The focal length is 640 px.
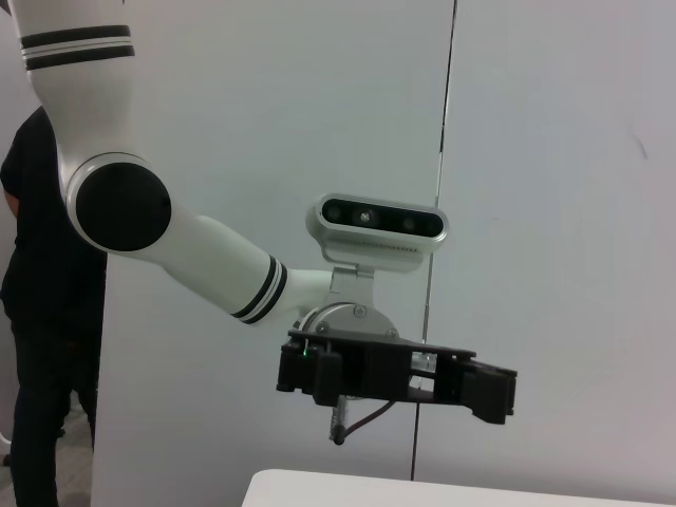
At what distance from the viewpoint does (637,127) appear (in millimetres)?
771

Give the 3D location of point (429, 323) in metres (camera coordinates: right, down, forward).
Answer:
(0.103, 0.084, 0.785)

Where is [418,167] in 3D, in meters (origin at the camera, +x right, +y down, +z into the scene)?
(0.090, -0.107, 0.780)

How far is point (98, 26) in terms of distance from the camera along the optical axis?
37.8 centimetres

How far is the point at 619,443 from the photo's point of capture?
77.7 cm

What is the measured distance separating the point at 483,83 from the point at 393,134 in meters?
0.12

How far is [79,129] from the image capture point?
38.9cm

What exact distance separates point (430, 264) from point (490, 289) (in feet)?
0.26

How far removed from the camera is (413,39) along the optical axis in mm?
775

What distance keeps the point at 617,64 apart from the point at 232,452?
2.168ft

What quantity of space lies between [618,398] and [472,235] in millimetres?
263

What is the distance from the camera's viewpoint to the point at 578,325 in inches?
30.68

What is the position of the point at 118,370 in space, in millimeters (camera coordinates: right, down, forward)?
(-282, 144, 803)

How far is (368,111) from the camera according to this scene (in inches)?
30.71

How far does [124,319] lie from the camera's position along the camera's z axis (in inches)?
31.56

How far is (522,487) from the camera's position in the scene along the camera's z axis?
0.78 metres

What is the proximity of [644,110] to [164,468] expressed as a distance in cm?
72.9

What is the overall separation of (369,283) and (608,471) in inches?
19.22
